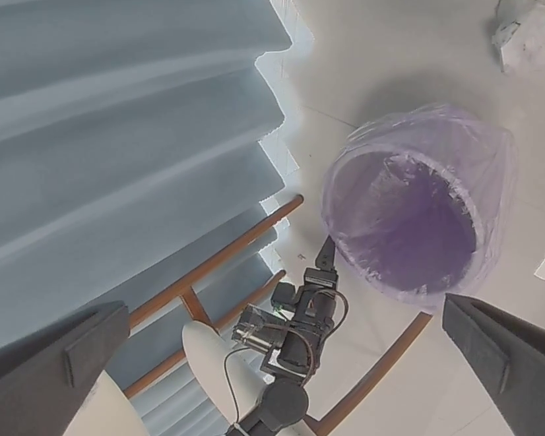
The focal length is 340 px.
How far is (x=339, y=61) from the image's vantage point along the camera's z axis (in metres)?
0.623

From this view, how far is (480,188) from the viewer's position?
32.5 centimetres

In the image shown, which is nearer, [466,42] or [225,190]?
[466,42]

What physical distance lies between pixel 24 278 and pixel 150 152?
1.046ft

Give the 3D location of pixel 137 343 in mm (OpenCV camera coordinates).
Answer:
(-357, 345, 887)

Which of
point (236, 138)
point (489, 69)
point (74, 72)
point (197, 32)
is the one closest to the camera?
point (74, 72)

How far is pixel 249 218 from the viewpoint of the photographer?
0.898m

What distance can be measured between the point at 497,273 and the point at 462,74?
0.386 meters

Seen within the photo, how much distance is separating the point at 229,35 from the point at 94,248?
1.535 feet

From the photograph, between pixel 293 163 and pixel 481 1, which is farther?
pixel 293 163

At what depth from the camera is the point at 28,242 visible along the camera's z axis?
444 millimetres

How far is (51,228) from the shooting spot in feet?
1.520

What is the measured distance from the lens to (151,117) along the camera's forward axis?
586mm

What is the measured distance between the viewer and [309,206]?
34.88 inches

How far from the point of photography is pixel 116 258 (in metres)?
0.634

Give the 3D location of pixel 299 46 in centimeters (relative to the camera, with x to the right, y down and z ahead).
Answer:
(5.8, -36.7, 67.4)

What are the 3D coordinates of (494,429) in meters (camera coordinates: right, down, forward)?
(0.590, 0.613, 0.788)

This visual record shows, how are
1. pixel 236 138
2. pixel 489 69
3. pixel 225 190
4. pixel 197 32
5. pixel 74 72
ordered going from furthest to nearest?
pixel 225 190, pixel 236 138, pixel 197 32, pixel 489 69, pixel 74 72

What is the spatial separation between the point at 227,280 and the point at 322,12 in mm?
790

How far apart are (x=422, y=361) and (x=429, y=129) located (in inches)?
28.90

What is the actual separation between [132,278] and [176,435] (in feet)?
2.275

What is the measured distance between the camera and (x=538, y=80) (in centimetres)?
39.1
